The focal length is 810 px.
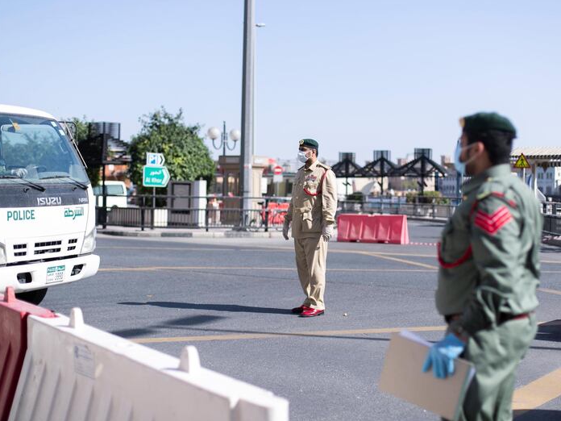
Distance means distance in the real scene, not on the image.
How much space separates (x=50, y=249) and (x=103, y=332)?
17.8ft

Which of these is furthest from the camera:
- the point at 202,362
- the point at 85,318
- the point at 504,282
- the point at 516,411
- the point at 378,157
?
the point at 378,157

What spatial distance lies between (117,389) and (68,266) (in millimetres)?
5976

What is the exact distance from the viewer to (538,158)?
28.3 m

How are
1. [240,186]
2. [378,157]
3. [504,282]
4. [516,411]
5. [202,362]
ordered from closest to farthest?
[504,282] → [516,411] → [202,362] → [240,186] → [378,157]

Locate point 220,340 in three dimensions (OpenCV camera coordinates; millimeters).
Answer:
(-604, 1309, 8158)

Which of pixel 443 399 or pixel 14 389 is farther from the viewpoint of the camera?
pixel 14 389

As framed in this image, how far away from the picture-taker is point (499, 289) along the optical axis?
10.7ft

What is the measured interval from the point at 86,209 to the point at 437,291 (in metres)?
6.84

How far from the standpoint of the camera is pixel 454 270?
137 inches

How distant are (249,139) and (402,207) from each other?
816 inches

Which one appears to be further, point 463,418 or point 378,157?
point 378,157

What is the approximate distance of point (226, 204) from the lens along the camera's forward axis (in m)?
29.2

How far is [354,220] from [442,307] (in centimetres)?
2013

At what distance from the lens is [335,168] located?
60688mm

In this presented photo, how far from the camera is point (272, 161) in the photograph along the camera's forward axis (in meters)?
60.9

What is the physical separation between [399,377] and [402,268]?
39.6 feet

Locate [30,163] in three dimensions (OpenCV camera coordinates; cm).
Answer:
(-292, -55, 949)

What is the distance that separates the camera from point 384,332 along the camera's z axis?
28.6 feet

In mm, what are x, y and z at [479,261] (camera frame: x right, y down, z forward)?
(808, 207, 3276)

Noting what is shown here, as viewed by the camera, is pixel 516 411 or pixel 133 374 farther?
pixel 516 411

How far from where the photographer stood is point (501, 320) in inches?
132

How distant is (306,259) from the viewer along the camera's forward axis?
9.51m
